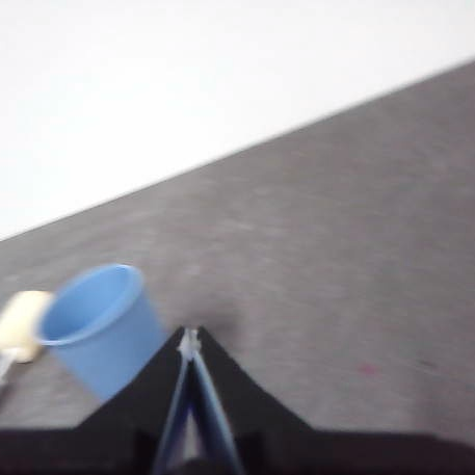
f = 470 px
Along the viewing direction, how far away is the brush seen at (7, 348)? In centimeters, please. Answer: about 47.1 cm
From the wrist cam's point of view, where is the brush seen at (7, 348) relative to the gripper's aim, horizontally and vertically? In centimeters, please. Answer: 18.3 cm to the left, 19.2 cm down
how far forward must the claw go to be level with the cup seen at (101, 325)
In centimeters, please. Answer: about 14.3 cm
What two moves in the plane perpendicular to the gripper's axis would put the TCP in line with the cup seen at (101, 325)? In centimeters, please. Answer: 5.6 cm to the left, 8.1 cm down
